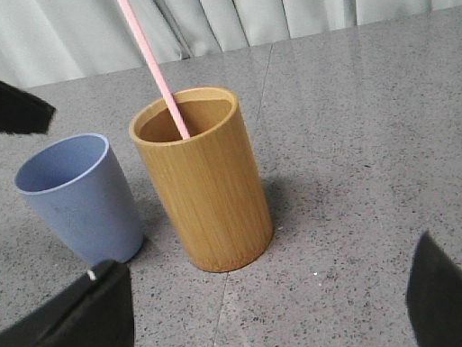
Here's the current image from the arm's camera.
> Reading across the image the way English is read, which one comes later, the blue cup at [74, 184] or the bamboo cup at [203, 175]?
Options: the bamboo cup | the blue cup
the bamboo cup
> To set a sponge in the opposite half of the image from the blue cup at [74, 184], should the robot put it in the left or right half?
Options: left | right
right
